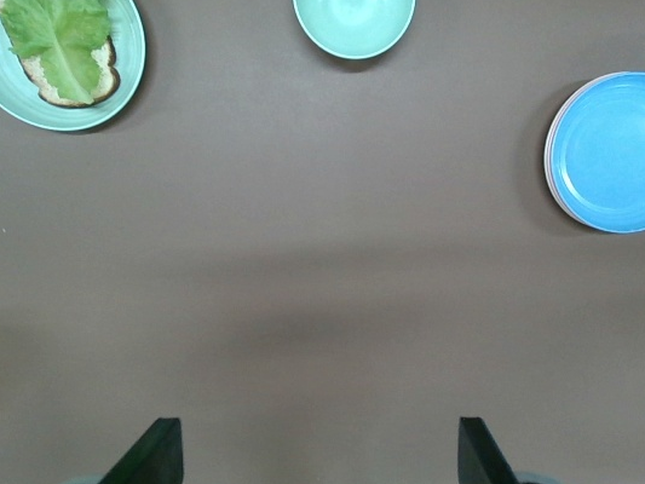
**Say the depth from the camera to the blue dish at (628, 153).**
~0.585 m

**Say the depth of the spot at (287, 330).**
~0.635 m

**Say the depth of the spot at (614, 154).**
~0.586 m

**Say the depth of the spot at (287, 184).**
~0.599 m

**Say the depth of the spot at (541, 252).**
~0.618 m

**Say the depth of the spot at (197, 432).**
~0.663 m

